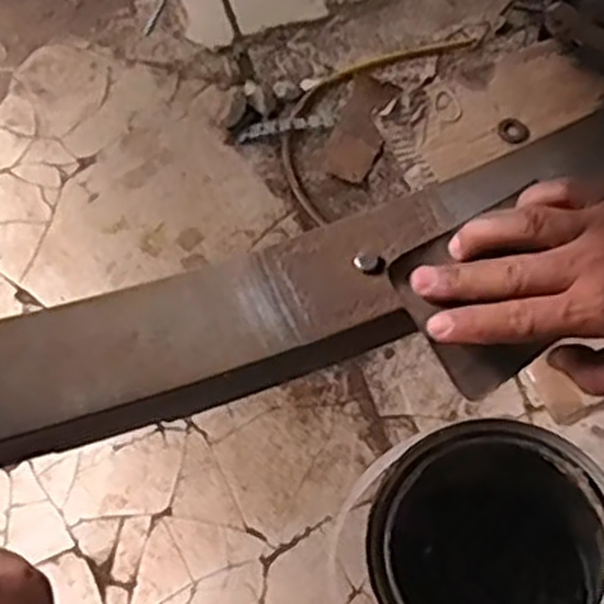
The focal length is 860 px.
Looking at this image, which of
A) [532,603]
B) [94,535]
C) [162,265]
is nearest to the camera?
[532,603]

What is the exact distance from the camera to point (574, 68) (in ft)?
2.65

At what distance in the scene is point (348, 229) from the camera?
46.8cm

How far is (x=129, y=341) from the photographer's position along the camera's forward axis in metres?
0.42

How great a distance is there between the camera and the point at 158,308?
43.7 cm

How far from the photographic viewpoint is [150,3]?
2.944 feet

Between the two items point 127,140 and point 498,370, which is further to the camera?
point 127,140

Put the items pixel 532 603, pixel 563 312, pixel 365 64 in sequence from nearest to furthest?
1. pixel 563 312
2. pixel 532 603
3. pixel 365 64

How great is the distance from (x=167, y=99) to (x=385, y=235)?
1.465 feet

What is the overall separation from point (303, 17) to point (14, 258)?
37.4 cm

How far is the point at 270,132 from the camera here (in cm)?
80.7

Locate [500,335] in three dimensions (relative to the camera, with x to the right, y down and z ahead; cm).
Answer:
(9.7, 1.6, 41.3)

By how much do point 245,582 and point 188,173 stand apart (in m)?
0.37

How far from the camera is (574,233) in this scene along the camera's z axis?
16.45 inches

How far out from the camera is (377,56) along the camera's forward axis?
33.08 inches

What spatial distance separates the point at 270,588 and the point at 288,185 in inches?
13.94

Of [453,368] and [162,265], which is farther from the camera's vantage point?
[162,265]

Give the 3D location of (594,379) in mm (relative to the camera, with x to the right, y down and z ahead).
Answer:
(151, 40, 434)

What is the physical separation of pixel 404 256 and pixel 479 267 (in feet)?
0.14

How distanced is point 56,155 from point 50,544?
0.36 metres

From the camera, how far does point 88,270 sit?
764 millimetres

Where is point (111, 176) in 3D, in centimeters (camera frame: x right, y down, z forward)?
(-17.5, -11.6, 80.4)

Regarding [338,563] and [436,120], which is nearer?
[338,563]
